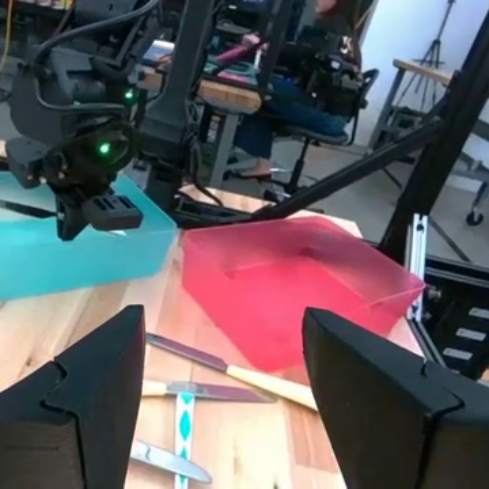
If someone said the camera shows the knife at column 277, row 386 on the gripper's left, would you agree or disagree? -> Disagree.
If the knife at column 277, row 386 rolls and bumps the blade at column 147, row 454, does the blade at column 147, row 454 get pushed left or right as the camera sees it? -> Left.
